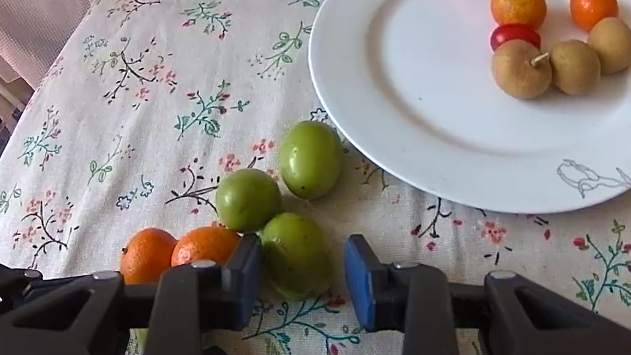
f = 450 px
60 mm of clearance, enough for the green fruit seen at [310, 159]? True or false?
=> True
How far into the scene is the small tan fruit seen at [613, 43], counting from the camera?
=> About 178 mm
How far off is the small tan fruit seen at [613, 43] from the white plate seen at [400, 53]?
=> About 115 mm
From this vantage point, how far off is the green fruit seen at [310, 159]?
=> About 185 mm
